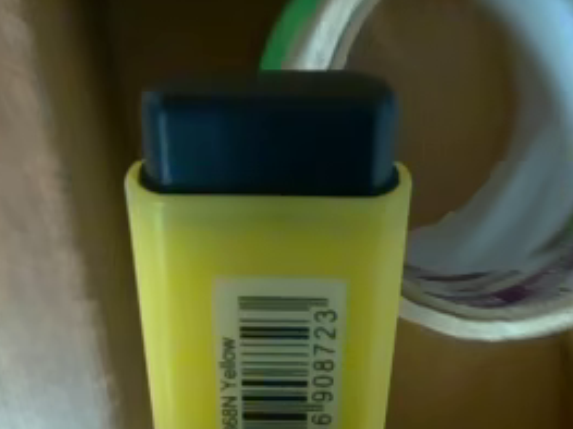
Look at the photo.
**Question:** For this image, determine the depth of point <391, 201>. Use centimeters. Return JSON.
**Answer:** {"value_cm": 6.3}

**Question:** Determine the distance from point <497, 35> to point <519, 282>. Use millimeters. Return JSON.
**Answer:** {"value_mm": 83}

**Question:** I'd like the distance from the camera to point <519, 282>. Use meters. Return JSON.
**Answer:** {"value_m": 0.171}

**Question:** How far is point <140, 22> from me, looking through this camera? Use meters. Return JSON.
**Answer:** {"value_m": 0.206}

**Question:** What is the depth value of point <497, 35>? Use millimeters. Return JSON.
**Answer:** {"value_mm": 216}

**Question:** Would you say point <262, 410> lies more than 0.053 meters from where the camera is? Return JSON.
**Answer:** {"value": true}

